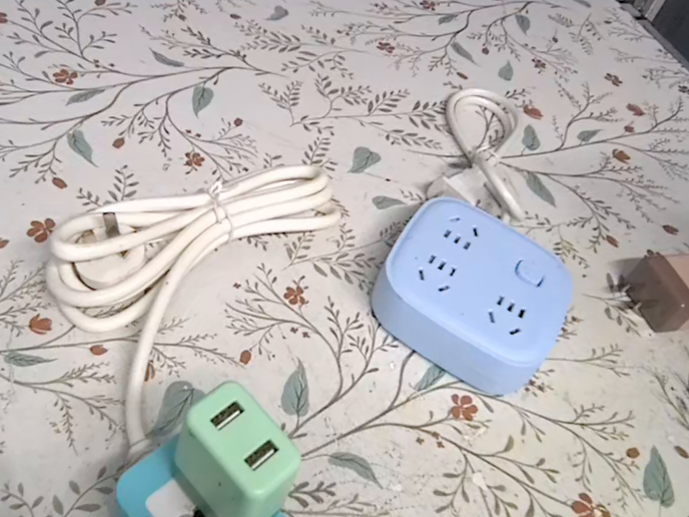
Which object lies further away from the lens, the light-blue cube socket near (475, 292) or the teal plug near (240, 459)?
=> I think the light-blue cube socket.
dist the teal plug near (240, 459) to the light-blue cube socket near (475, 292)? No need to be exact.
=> About 0.19 metres apart.
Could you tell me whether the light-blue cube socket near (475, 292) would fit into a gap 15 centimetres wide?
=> Yes.
